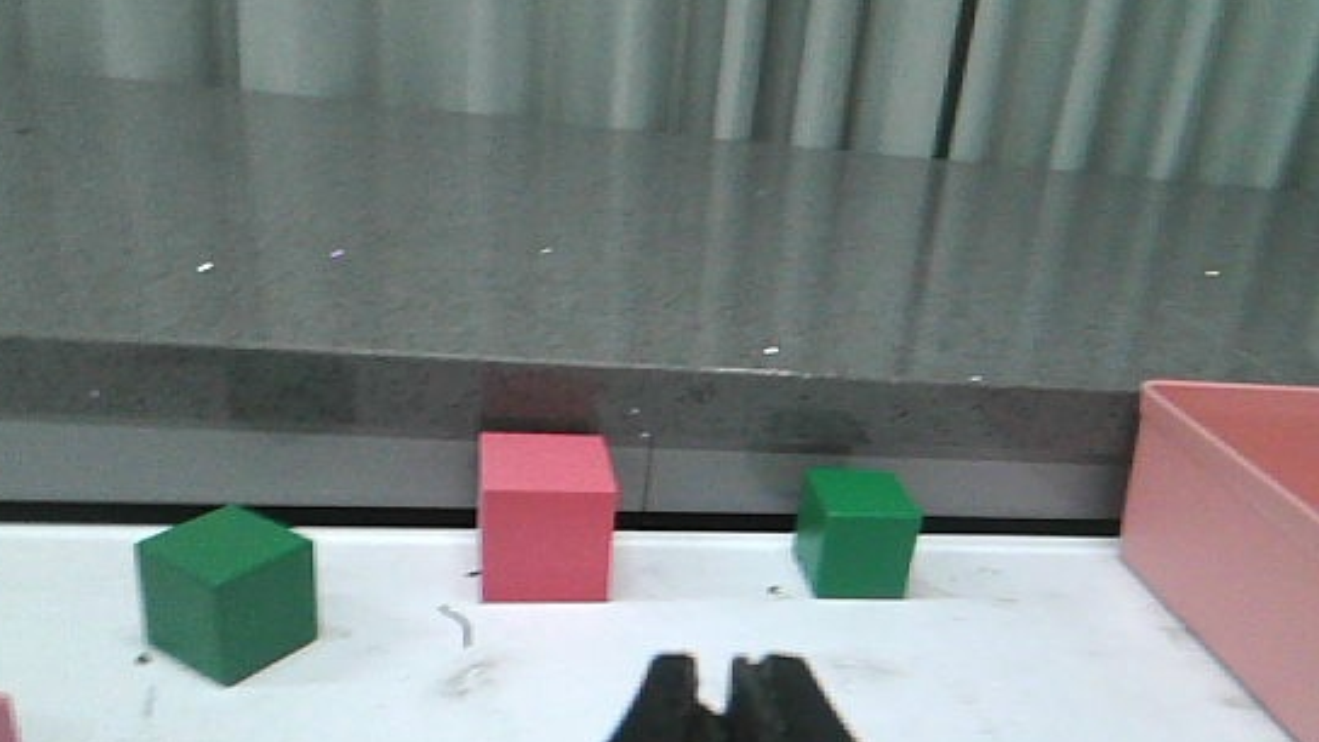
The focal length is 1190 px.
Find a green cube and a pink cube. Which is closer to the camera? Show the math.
Green cube: pixel (231, 573), depth ≈ 46.0 cm
Pink cube: pixel (549, 486), depth ≈ 53.4 cm
Comparison: 46.0 < 53.4
Answer: green cube
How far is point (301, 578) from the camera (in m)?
0.49
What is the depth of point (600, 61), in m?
1.13
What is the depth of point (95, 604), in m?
0.51
